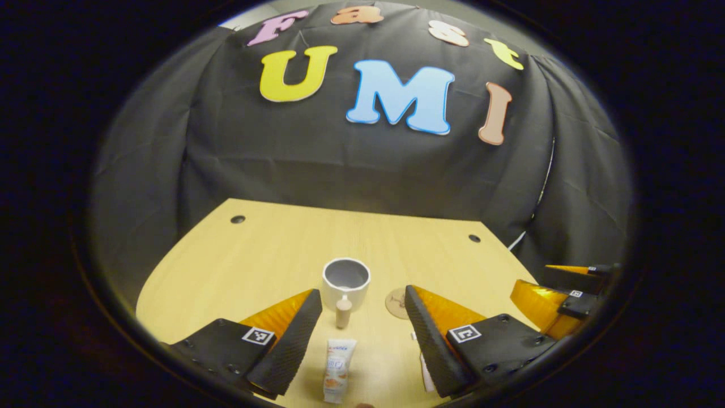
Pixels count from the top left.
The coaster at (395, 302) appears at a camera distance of 35 cm.
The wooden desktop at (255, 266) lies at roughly 38 cm from the camera.
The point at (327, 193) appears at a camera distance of 72 cm.
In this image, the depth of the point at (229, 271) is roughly 33 cm.
